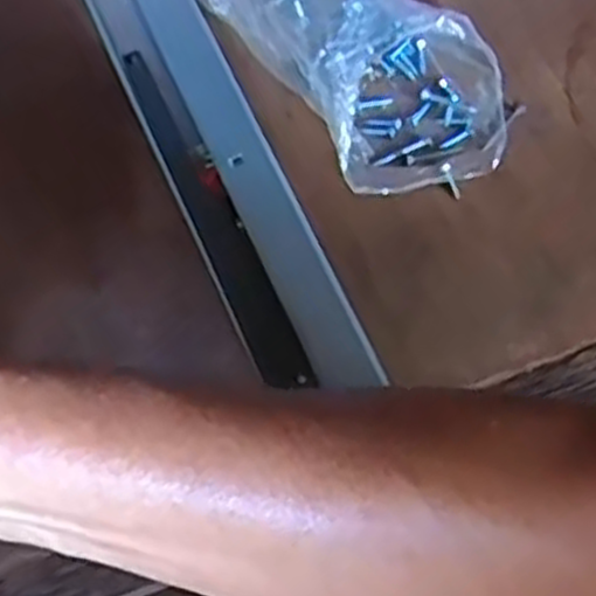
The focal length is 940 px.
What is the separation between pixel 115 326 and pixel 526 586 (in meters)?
0.246

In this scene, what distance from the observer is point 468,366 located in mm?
420

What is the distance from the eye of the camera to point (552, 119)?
0.470 meters

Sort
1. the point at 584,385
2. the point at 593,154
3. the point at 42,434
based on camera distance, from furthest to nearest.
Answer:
the point at 593,154 → the point at 584,385 → the point at 42,434

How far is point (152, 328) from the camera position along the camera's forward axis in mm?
441

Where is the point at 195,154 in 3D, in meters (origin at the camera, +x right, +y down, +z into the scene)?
(-0.049, -0.070, 0.467)

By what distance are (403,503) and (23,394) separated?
10.8 centimetres

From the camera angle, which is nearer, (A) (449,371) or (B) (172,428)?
(B) (172,428)

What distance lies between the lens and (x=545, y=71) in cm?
47.9

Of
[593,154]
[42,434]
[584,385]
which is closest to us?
[42,434]

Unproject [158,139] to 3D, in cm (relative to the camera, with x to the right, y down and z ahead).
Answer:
(-6.9, -7.9, 48.0)

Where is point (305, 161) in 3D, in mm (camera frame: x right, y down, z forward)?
(4, -68, 474)

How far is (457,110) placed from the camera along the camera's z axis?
46.8 cm

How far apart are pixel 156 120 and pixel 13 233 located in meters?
0.089

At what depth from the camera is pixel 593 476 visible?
10.45 inches

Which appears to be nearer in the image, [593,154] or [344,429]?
[344,429]

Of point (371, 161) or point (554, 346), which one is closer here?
point (554, 346)

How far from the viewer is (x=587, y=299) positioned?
0.429m

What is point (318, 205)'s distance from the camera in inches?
18.03

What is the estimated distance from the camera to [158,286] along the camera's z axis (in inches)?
17.73

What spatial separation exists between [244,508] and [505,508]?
74 millimetres

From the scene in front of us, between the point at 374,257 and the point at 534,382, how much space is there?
0.096 m

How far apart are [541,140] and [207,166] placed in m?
0.167
